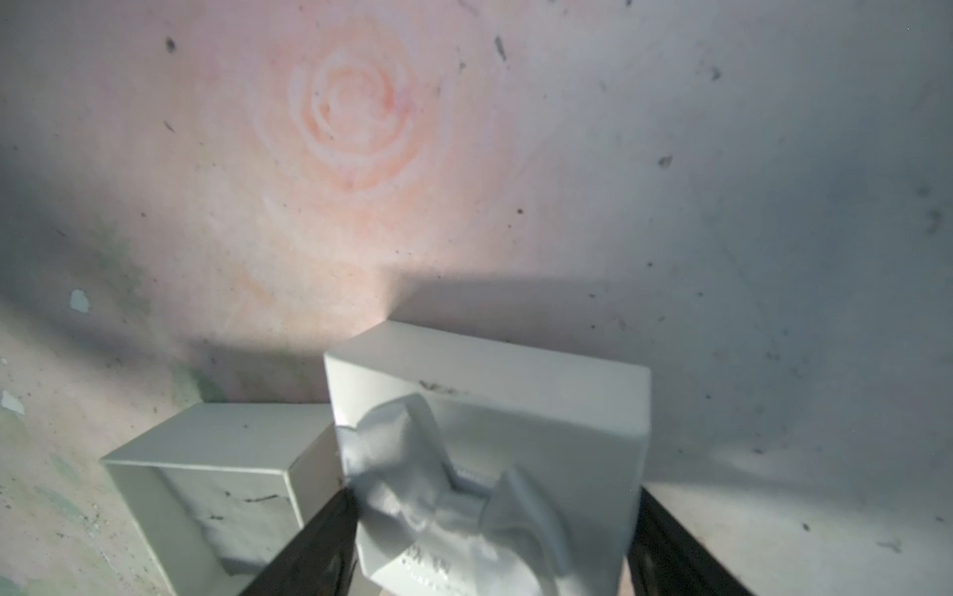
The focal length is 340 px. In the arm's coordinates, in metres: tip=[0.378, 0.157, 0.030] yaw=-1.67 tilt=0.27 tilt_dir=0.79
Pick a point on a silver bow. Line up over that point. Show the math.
Silver bow: pixel (471, 532)
Spot straight below the gripper: (483, 500)
Gap right in the picture: about 0.001 m
Gap up in the picture: about 0.009 m, ignoring height (the point only appears below the landing spot because of the viewpoint)
Picture right, in the arm's axes = (cos(yaw), sin(yaw)) = (cos(-1.67), sin(-1.67)) = (-0.099, -0.995)
Picture up, in the arm's axes = (-sin(yaw), cos(yaw)) = (0.995, -0.099)
Move = gap right * picture right + gap up * picture up = 0.001 * (-0.099, -0.995) + 0.009 * (0.995, -0.099) = (0.009, -0.002) m
Goal = tip + move = (0.378, 0.157) + (0.009, -0.002) = (0.387, 0.155) m
Distance to move = sqrt(0.009^2 + (-0.002)^2) = 0.009 m
Lined up before the move (within 0.02 m)? 0.009 < 0.02, so yes
